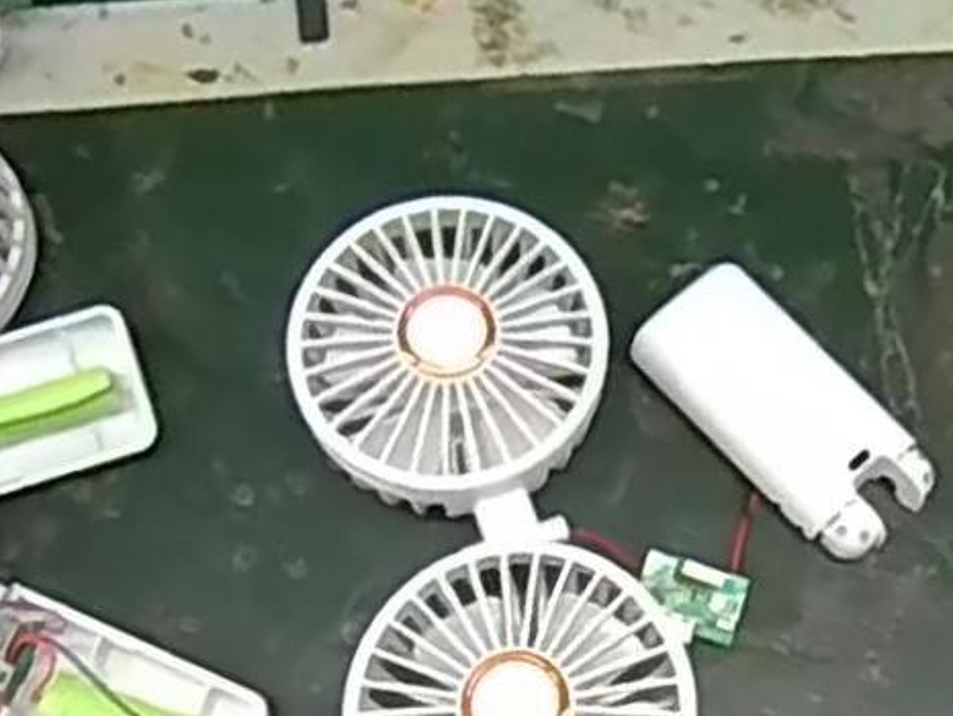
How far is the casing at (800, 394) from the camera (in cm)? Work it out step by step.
Endpoints: (654, 311), (884, 543)
Physical size ~ 9.7 cm
Apparent size = sqrt((884 - 654)**2 + (543 - 311)**2) = 327 px
Focal length ~ 1390 px
Depth = focal length * physical size / apparent size = 1390 * 9.7 / 327 = 41.2 cm
